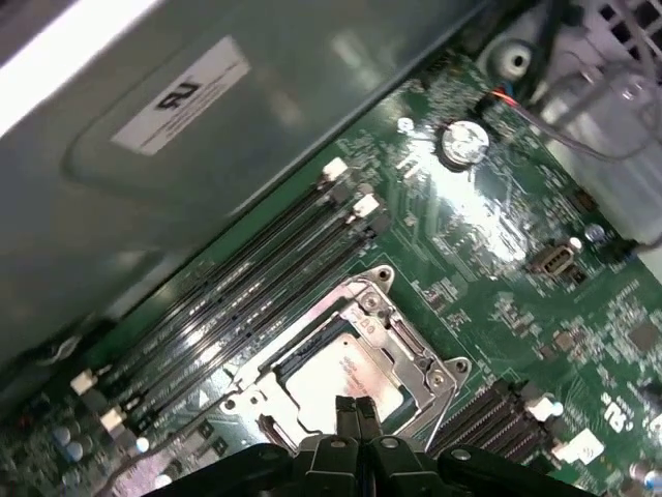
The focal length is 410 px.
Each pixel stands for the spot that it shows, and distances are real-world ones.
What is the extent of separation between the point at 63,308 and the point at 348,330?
0.365 ft

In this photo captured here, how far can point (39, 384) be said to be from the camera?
0.626 feet

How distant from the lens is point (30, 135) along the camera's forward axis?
63mm

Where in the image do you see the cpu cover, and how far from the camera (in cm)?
[416, 357], 18.6 cm

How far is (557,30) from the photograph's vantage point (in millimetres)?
203

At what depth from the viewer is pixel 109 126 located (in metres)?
0.074

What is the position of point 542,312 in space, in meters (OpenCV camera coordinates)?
(0.098, 0.027, 0.189)

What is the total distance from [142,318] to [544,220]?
0.637ft

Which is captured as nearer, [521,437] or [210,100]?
[210,100]

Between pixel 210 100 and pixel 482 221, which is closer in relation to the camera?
pixel 210 100

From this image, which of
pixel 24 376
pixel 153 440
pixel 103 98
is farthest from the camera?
pixel 153 440

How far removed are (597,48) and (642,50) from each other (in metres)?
0.021

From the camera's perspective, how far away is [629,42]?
0.621 feet

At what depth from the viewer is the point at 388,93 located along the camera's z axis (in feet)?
0.623

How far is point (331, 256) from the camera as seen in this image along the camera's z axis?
188 mm

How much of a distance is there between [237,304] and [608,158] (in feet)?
0.641

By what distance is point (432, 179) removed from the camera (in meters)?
0.190

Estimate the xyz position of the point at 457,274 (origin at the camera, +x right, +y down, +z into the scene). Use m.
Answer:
(0.059, 0.010, 0.190)
